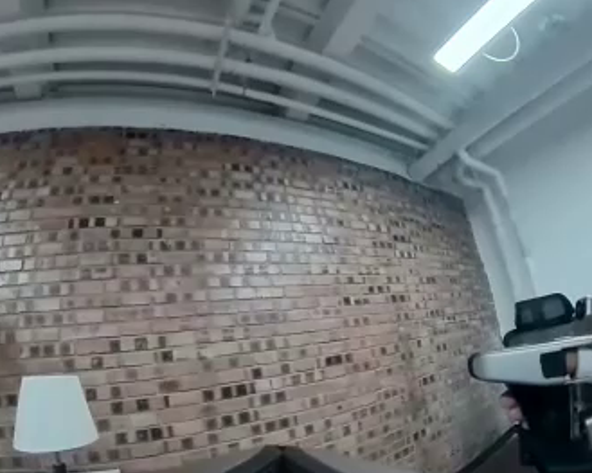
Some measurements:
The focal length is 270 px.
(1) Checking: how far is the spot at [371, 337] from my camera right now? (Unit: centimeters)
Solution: Somewhere near 142 cm.
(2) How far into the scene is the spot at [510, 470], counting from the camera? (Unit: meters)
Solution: Close to 1.18 m.
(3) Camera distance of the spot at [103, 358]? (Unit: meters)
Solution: Its depth is about 0.82 m.
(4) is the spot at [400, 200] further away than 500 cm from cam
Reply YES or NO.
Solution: NO
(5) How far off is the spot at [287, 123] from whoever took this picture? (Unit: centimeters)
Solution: 195 cm from the camera.
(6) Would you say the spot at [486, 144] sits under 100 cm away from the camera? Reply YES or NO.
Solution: NO
